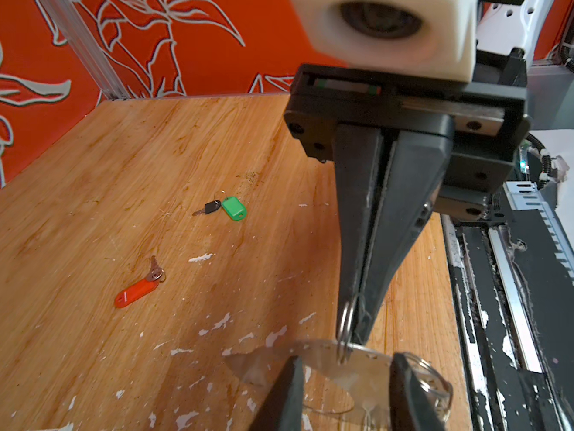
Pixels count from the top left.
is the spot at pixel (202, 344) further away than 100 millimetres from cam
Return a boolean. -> true
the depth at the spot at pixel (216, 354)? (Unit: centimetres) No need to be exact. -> It's about 31 centimetres away.
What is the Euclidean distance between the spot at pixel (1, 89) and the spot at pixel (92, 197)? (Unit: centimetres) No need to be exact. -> 29 centimetres
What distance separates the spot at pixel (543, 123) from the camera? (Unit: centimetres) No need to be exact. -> Roughly 39 centimetres.
